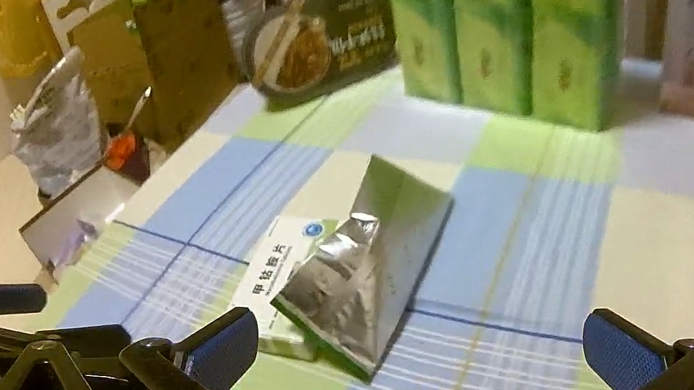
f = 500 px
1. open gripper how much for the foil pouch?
2.9 inches wide.
